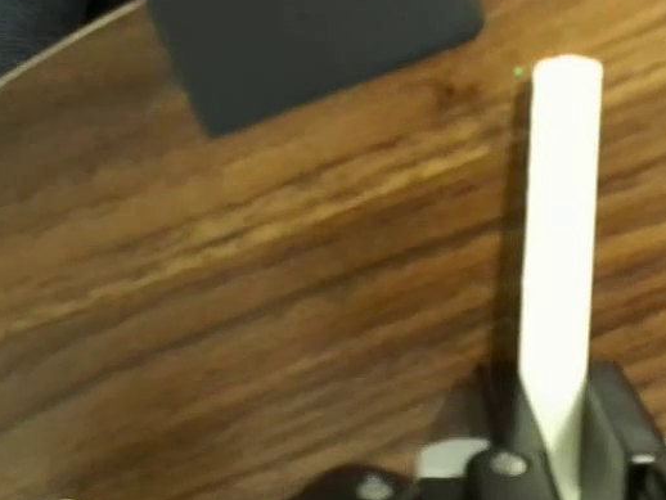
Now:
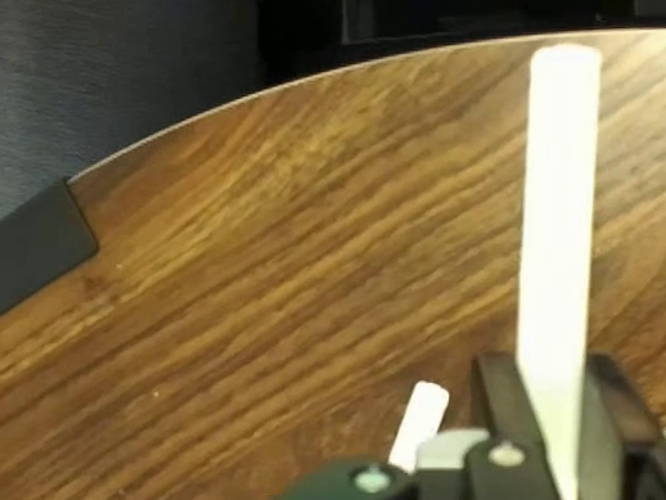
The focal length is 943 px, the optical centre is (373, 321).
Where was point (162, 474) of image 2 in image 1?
hidden
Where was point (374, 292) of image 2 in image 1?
out of view
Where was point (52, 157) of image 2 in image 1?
out of view
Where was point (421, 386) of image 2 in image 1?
out of view
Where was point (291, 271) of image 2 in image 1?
out of view
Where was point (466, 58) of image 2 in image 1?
out of view
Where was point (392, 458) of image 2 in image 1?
out of view
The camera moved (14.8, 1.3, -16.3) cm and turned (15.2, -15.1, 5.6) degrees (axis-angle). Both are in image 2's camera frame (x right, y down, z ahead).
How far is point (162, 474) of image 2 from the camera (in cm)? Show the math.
In image 1: hidden, so can't triangulate
Depth by eye ≈ 31.9 cm
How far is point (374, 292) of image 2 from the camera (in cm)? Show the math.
In image 1: out of view, so can't triangulate
Depth by eye ≈ 29.3 cm
